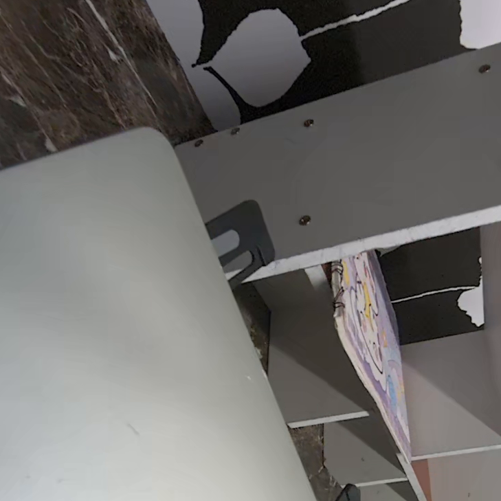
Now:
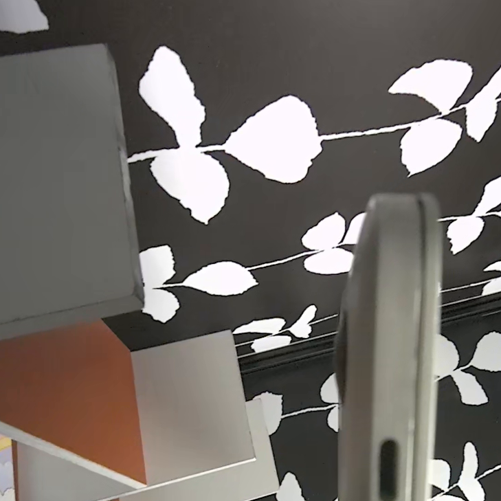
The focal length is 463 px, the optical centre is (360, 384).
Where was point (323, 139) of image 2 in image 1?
out of view
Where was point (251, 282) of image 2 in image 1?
out of view
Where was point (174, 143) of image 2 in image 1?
out of view
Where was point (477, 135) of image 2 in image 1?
out of view
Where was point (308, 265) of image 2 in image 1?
out of view
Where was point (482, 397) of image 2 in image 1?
out of view
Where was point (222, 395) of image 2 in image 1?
out of view
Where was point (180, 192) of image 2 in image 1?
out of view
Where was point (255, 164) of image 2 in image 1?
out of view
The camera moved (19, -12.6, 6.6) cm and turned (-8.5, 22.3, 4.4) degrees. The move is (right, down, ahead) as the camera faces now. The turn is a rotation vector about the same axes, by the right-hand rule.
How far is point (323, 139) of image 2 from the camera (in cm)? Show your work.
In image 1: out of view, so can't triangulate
Depth by eye: about 51.1 cm
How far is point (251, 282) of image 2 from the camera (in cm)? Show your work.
In image 1: out of view, so can't triangulate
Depth by eye: about 70.5 cm
